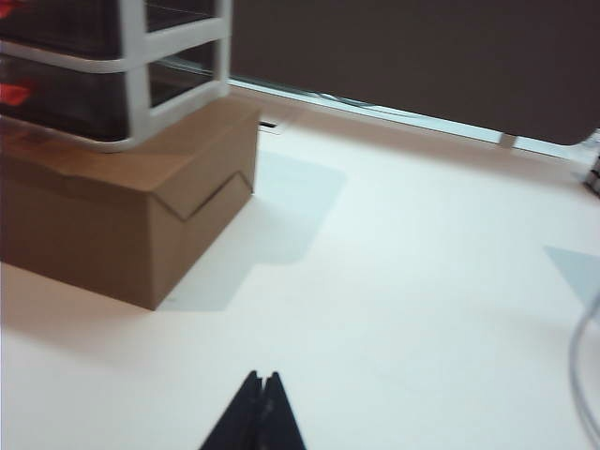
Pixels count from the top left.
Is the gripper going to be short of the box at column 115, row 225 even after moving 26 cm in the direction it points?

No

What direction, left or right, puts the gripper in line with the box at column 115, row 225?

Left

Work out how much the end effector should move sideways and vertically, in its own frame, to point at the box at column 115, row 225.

10.6 cm left / 5.1 cm down

